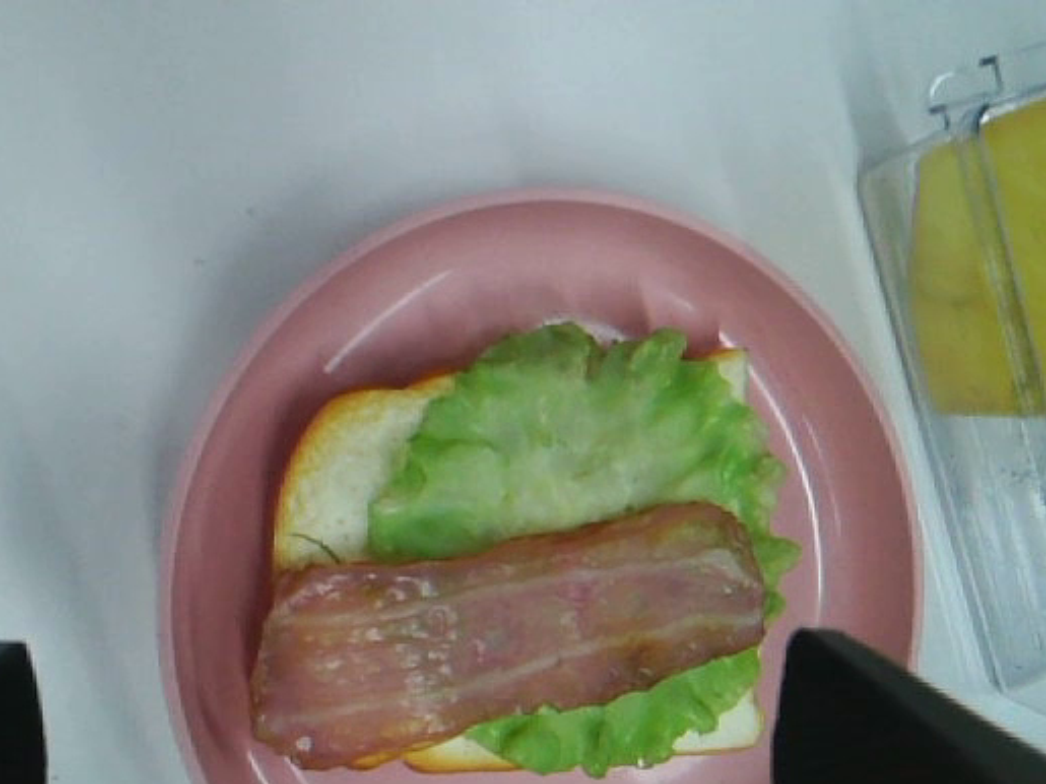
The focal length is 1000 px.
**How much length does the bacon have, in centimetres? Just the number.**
13.4

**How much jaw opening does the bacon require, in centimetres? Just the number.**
4.1

